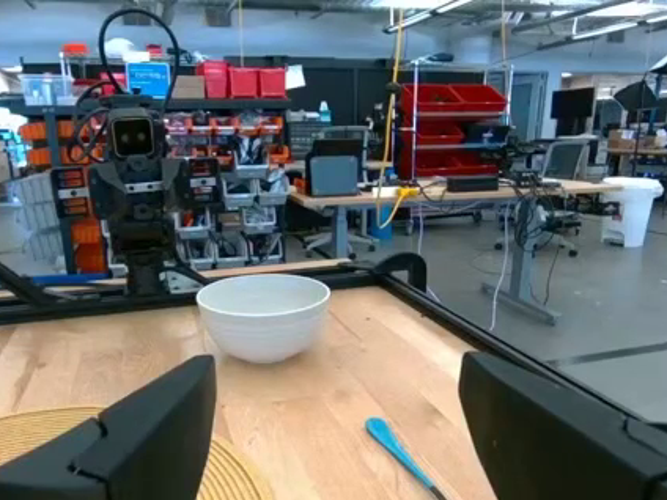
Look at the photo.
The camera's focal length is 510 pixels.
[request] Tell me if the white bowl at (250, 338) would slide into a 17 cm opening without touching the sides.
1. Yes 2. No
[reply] 1.
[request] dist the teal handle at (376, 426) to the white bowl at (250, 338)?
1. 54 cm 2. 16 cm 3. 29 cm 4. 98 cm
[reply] 2.
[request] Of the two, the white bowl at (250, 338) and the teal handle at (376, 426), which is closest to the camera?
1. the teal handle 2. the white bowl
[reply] 1.
